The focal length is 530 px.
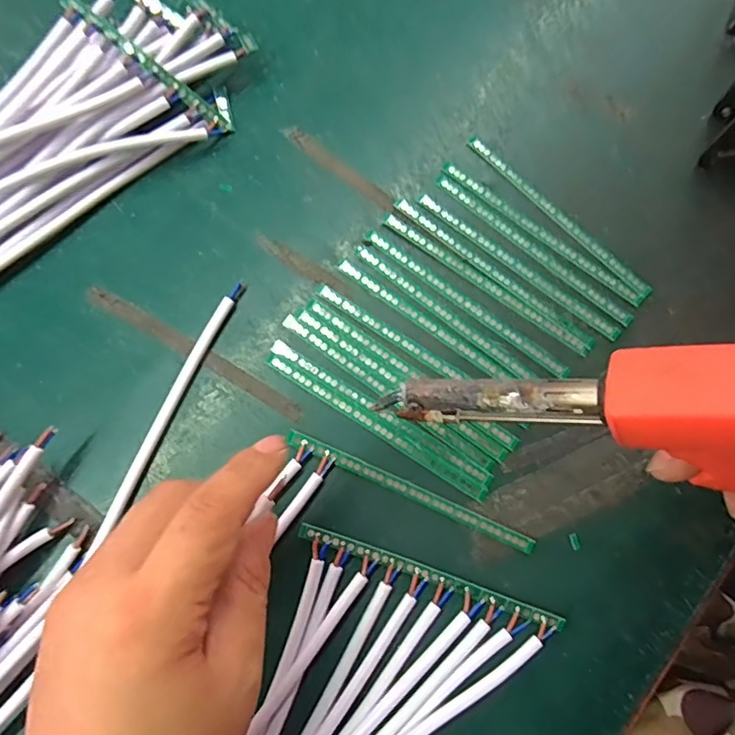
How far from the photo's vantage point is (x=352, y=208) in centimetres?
30.9

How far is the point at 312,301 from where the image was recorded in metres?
0.29

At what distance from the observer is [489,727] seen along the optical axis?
0.26 meters

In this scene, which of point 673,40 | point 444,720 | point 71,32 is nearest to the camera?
point 444,720

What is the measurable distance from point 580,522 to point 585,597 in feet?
0.12

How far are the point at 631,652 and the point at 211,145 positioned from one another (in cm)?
35.4

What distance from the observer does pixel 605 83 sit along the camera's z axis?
32.6cm

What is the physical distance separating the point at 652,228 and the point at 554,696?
0.26 metres

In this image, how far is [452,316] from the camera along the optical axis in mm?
293

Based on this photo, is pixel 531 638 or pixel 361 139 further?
pixel 361 139

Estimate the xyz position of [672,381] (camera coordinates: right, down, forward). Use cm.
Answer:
(9.2, 0.4, 16.1)

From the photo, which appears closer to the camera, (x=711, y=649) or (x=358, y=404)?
(x=358, y=404)

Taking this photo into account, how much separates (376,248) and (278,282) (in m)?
0.06

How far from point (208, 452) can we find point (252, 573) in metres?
0.10

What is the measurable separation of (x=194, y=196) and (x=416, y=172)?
131mm

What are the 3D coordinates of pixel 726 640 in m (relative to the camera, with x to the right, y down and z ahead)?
(0.249, 0.189, 0.368)

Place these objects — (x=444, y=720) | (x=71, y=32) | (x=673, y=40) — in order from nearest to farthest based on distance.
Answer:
1. (x=444, y=720)
2. (x=71, y=32)
3. (x=673, y=40)

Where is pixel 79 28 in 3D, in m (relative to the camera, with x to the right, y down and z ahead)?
(-0.157, -0.184, 0.289)

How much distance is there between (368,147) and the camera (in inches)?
12.55

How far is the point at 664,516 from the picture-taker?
27.1 cm

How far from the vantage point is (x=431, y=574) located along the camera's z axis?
0.859ft

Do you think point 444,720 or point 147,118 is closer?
point 444,720

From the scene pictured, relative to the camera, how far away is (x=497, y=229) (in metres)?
0.30
